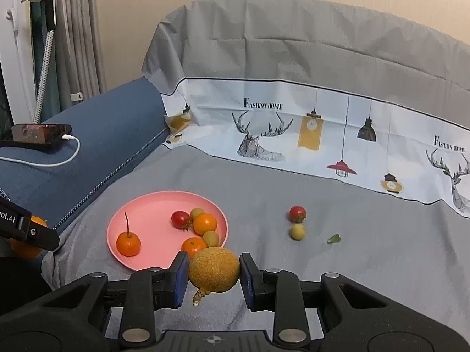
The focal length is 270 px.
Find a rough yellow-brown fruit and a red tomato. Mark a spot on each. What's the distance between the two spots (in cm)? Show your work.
Rough yellow-brown fruit: pixel (214, 269), depth ≈ 12.9 cm
Red tomato: pixel (297, 213), depth ≈ 46.2 cm
Difference in the image plane ≈ 14.9 cm
Depth difference = 46.2 - 12.9 = 33.3 cm
Distance = √(difference in the image plane² + depth difference²) = √(14.9² + 33.3²) = 36.5 cm
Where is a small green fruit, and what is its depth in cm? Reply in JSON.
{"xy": [297, 232], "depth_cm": 42.8}
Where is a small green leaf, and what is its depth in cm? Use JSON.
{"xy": [333, 239], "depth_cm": 42.9}
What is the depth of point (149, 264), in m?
0.384
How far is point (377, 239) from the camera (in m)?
0.419
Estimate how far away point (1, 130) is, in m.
1.477
